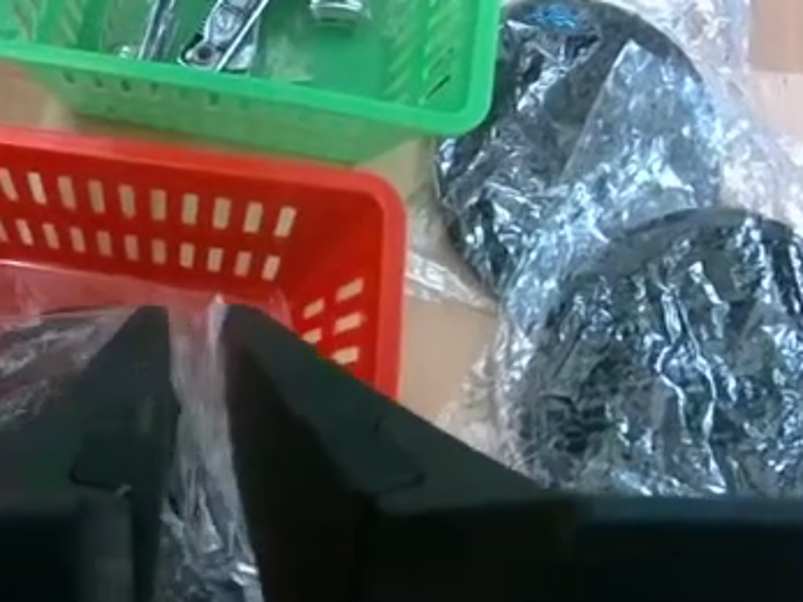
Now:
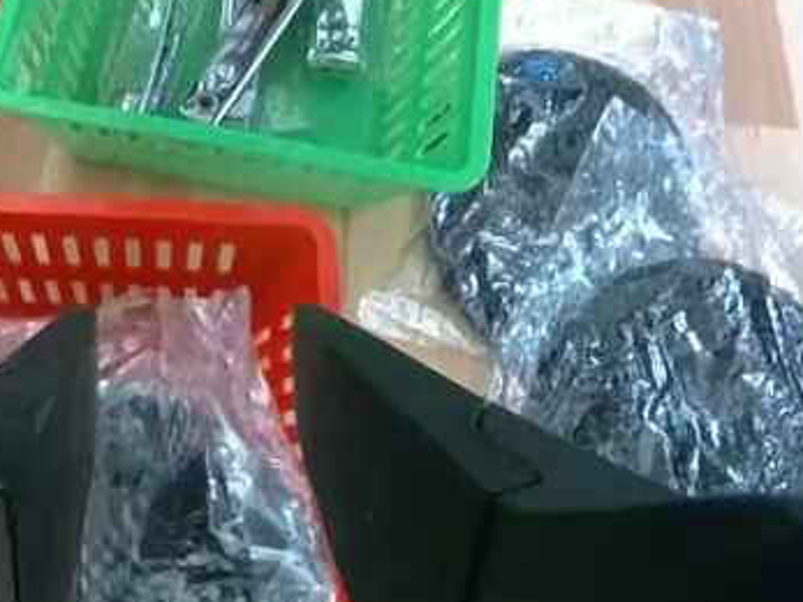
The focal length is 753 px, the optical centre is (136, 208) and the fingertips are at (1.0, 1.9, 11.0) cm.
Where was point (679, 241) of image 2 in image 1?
[697, 190]
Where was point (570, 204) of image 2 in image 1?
[581, 153]
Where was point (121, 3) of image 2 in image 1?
out of view
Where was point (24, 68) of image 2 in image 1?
[16, 16]
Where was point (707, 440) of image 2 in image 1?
[723, 394]
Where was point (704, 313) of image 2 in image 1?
[722, 263]
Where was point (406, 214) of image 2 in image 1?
[409, 163]
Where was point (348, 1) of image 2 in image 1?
out of view
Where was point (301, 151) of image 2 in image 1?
[298, 95]
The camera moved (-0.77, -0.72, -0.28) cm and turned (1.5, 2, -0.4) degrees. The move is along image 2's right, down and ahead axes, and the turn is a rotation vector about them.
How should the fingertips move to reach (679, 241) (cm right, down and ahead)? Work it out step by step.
Match in image 1: (697, 190)
Lens distortion: small
With the camera's turn undone = (697, 190) rotated by (-1.5, -2, 0.4) degrees = (657, 214)
Parallax in y = 214 - 241 = -27 px
Pixels from centre = 214 - 208 = 6 px
Depth = (focal length · move down - pixels from centre · move ahead) / parallax = (753 · (-0.72) - 6 · (-0.28)) / (-27) = (-542.16 - (-1.68)) / (-27) = -540.48 / (-27) = 20.0 cm
Right of the camera ≈ 14.6 cm
Down from the camera ≈ 0.9 cm
Offset = (right, down, depth) - fingertips = (14.6, 0.9, 20.0) - (1.0, 1.9, 11.0) = (13.6, -1.0, 9.0) cm
Between the fingers? no
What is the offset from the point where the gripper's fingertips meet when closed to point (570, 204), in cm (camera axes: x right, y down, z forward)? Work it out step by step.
Match in image 1: (581, 153)
Lens distortion: small
With the camera's turn undone = (581, 153) rotated by (-1.5, -2, 0.4) degrees = (546, 177)
Parallax in y = 177 - 204 = -27 px
Pixels from centre = 177 - 208 = -31 px
Depth = (focal length · move down - pixels from centre · move ahead) / parallax = (753 · (-0.72) - (-31) · (-0.28)) / (-27) = (-542.16 - 8.68) / (-27) = -550.84 / (-27) = 20.4 cm
Right of the camera = (x - centre x) · depth / focal length = (570 - 136) · 20.4 / 753 = 11.8 cm
Down from the camera = (y - centre y) · depth / focal length = (204 - 208) · 20.4 / 753 = -0.1 cm
Offset = (right, down, depth) - fingertips = (11.8, -0.1, 20.4) - (1.0, 1.9, 11.0) = (10.8, -2.0, 9.4) cm
Between the fingers? no
